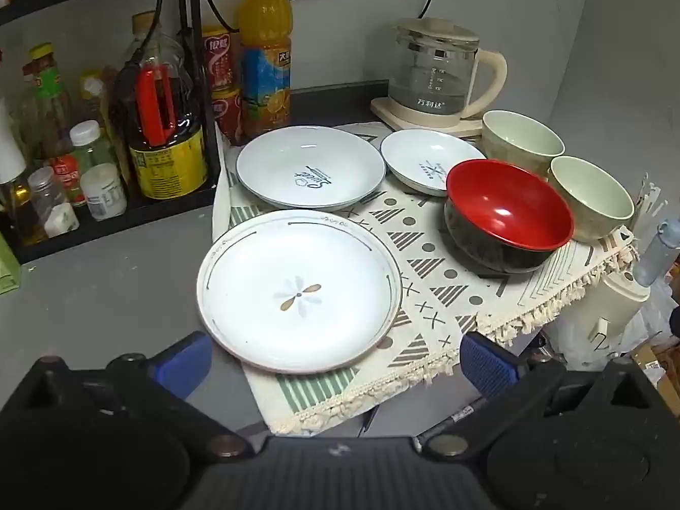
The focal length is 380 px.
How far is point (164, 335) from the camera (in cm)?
33.6
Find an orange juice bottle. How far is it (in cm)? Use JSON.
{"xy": [266, 16], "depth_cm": 45.2}
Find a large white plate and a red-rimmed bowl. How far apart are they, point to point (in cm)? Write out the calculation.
Large white plate: at (297, 291), depth ≈ 37.6 cm
Red-rimmed bowl: at (504, 216), depth ≈ 45.9 cm
Difference across the image ≈ 27.0 cm
Depth difference = 45.9 − 37.6 = 8.3 cm
Distance = √(difference across the image² + depth difference²) = √(27.0² + 8.3²) = 28.2 cm
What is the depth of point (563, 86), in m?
0.996
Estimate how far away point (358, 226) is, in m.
0.412
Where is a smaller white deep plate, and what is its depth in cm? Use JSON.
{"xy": [419, 156], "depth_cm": 57.2}
